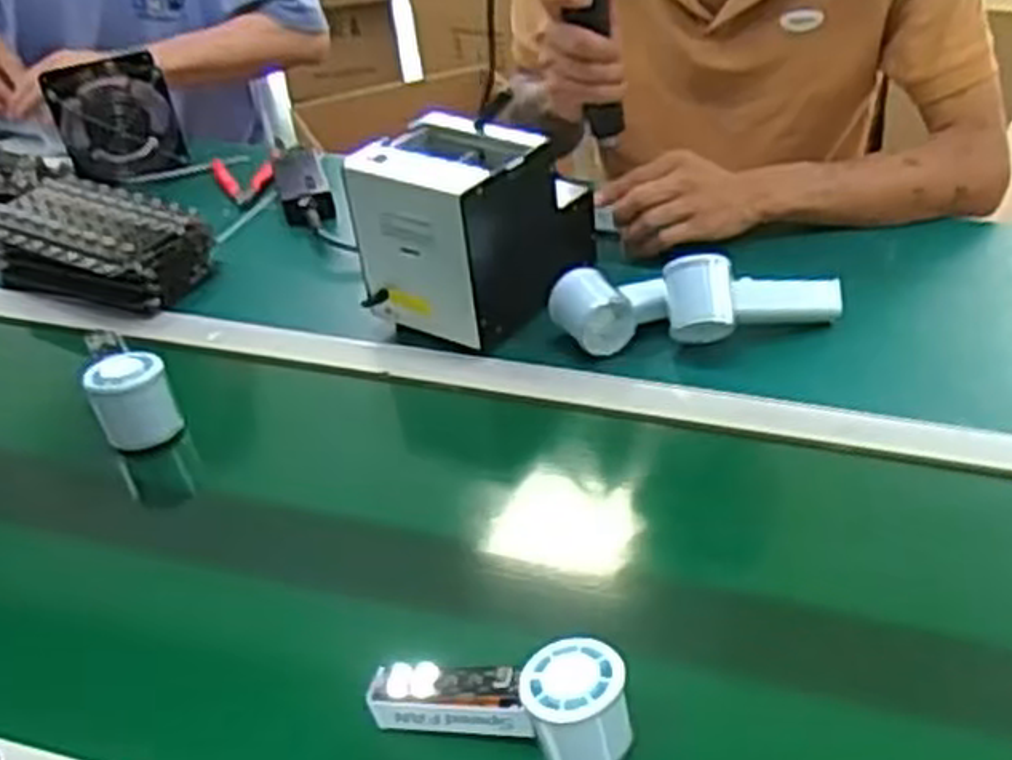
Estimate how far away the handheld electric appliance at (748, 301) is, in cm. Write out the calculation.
Opposite edges: (666, 303), (839, 282)
True size: about 14.7 cm
Size in the image = sqrt((839 - 666)^2 + (303 - 282)^2) = 174 px
Focal length: about 1070 px
Depth = focal length * true size / size in the image = 1070 * 14.7 / 174 = 90.4 cm
